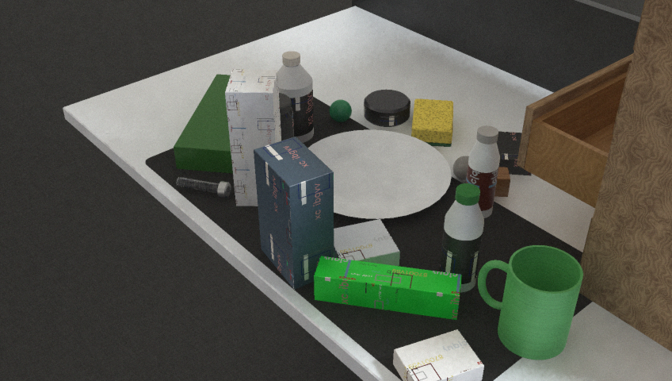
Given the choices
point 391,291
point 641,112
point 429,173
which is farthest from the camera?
point 429,173

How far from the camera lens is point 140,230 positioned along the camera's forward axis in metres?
2.360

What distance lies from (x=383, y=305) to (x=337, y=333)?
7.2 centimetres

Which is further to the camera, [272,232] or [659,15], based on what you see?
[272,232]

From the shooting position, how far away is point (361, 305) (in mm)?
1002

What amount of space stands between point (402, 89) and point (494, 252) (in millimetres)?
501

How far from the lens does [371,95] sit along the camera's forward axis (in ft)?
4.589

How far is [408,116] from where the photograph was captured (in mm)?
1387

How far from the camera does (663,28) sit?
2.578ft

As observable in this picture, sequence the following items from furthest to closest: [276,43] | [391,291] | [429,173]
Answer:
[276,43] > [429,173] > [391,291]

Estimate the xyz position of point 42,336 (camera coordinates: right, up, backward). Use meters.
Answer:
(-0.773, -0.385, -2.000)

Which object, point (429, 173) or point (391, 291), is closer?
point (391, 291)

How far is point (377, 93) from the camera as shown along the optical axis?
1406 millimetres

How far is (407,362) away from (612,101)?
0.506 metres

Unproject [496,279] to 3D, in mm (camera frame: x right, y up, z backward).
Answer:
(221, -122, -1046)

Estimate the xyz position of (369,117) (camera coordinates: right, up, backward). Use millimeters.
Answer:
(61, 133, -1377)

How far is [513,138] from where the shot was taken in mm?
1288

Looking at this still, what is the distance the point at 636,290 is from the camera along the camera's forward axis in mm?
945

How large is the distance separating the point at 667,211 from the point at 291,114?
1.903ft

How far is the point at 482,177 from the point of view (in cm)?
111.0

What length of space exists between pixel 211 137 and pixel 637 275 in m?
0.690

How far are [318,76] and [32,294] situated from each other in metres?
1.136

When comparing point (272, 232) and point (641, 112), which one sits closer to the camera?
point (641, 112)
